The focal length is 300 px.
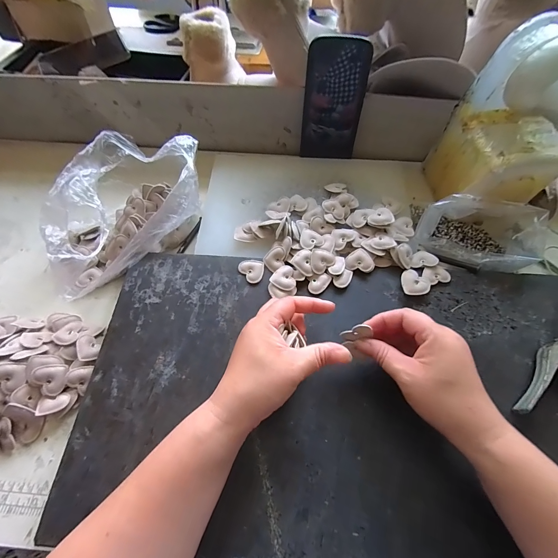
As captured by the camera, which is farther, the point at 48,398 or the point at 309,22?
the point at 309,22

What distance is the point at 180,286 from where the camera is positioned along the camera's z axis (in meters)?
0.368

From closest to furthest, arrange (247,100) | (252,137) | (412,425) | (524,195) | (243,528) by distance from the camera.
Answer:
(243,528)
(412,425)
(524,195)
(247,100)
(252,137)

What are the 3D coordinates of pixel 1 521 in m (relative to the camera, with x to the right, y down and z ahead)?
(-0.267, 0.234, 0.286)

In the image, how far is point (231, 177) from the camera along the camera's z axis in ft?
1.484

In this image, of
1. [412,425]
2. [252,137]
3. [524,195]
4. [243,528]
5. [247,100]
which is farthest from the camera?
[252,137]

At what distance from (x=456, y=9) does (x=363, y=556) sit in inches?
25.07

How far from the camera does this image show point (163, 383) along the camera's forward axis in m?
0.315

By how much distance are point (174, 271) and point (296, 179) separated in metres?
0.225

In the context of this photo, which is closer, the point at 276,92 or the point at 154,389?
the point at 154,389

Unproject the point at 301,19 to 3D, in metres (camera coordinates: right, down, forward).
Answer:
(0.031, -0.345, 0.394)

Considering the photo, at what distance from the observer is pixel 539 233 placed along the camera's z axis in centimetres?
35.1

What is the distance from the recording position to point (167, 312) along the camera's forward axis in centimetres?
35.1

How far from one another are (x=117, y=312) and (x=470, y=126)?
48.9cm

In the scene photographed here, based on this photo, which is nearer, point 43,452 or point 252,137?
point 43,452

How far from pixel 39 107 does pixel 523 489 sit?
29.72 inches

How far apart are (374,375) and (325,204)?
0.735ft

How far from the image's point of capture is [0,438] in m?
0.306

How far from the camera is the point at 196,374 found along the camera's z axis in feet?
1.046

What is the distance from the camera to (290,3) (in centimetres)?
37.9

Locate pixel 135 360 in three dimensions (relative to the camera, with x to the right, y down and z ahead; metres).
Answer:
(-0.158, 0.090, 0.327)

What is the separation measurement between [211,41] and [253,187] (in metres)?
0.235

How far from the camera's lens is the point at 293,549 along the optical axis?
0.253m
